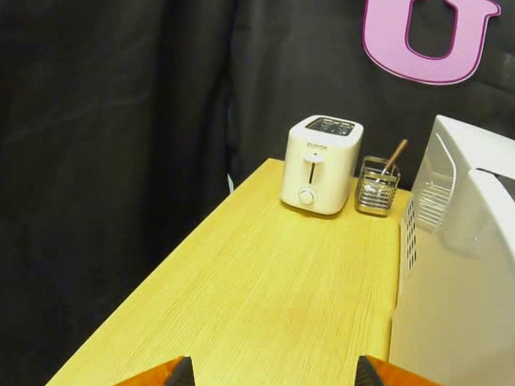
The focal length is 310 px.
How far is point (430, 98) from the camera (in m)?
0.603
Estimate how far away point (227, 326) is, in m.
0.350
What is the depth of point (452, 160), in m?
0.311
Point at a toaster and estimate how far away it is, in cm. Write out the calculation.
Pixel: (320, 164)
Edge pixels: (284, 157), (353, 172)
Size in pixels = sqrt((353 - 284)**2 + (172 - 157)**2) = 71 px
Physical size ~ 12.7 cm
Depth = focal length * physical size / size in pixels = 310 * 12.7 / 71 = 55.5 cm
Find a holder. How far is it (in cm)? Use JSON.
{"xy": [377, 187], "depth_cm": 60.8}
